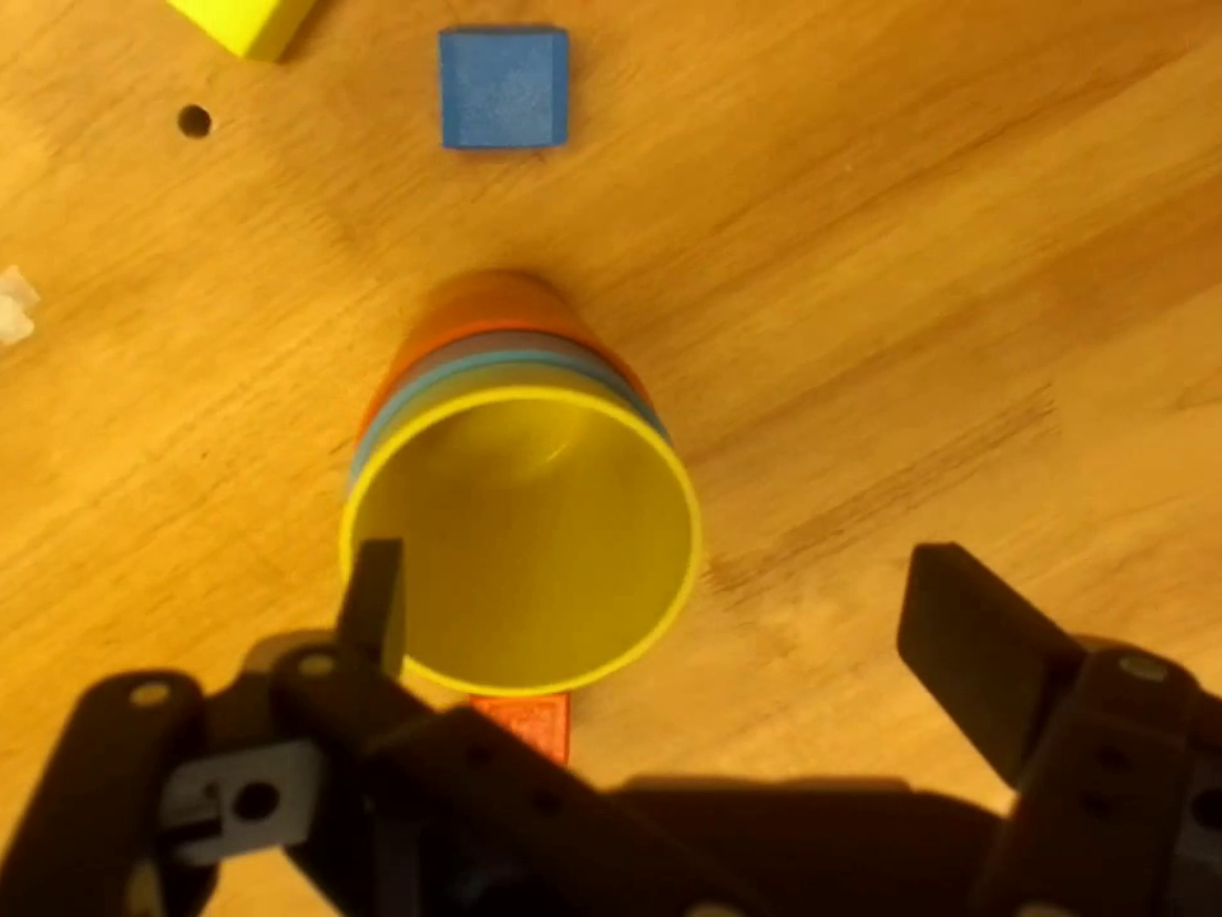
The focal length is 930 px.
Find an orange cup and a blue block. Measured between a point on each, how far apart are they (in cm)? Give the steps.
Orange cup: pixel (497, 301), depth ~ 26.2 cm
Blue block: pixel (502, 65), depth ~ 24.5 cm
Difference in the image plane ~ 5.9 cm
Depth difference = 26.2 - 24.5 = 1.7 cm
Total distance = sqrt(difference in the image plane**2 + depth difference**2) = sqrt(5.9**2 + 1.7**2) = 6.1 cm
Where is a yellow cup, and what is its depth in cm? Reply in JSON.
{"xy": [581, 473], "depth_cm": 26.6}
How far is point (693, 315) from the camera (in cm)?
30.8
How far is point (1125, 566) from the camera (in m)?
0.357
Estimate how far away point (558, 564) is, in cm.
25.0
